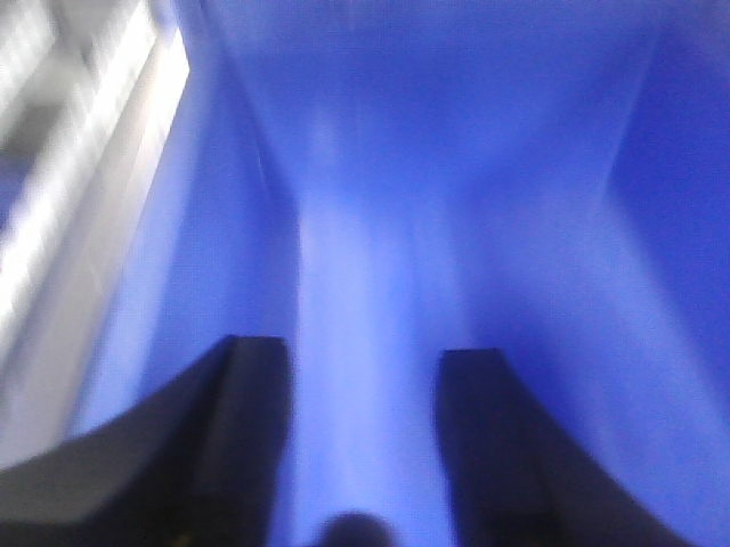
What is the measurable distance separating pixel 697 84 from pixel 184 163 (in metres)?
0.33

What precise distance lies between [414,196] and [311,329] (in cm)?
15.4

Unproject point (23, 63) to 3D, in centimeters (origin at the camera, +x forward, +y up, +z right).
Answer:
(74.0, 24.0, -42.8)

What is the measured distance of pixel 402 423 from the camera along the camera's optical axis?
14.69 inches

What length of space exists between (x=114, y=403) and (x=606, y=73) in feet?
1.32

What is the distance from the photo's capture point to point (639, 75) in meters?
0.43

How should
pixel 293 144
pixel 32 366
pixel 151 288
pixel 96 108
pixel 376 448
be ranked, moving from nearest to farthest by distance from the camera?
1. pixel 151 288
2. pixel 376 448
3. pixel 32 366
4. pixel 293 144
5. pixel 96 108

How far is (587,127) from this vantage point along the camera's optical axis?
45.9 centimetres

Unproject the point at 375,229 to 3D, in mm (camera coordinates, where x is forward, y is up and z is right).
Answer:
(496, 16, 21)

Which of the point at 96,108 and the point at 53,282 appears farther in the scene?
the point at 96,108

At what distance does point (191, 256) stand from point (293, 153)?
19.5cm

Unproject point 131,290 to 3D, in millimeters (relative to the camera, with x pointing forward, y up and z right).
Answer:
(246, -18, -96)

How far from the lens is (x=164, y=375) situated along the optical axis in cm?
23.6

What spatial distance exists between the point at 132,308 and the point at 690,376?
0.35 meters

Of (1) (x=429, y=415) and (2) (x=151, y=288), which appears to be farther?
(1) (x=429, y=415)

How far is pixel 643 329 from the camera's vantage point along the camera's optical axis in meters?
0.41

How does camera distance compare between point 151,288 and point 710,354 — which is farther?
point 710,354

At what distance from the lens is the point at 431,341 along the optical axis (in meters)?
0.41

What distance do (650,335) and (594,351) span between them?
0.141ft

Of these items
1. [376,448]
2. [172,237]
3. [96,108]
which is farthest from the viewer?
[96,108]

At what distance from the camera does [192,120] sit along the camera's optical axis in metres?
0.34

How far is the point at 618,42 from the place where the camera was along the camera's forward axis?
0.41 m

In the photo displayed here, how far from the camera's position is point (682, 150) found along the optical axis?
1.285ft
